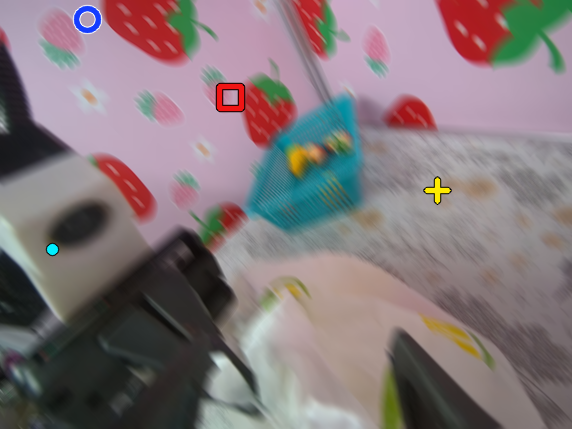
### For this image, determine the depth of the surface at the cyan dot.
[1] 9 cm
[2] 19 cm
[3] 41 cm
[1] 9 cm

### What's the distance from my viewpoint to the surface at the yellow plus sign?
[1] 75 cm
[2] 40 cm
[2] 40 cm

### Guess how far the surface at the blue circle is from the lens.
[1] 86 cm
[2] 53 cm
[2] 53 cm

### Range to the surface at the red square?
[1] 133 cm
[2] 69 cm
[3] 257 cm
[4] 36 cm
[2] 69 cm

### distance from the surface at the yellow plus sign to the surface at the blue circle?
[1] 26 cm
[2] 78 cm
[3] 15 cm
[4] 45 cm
[2] 78 cm

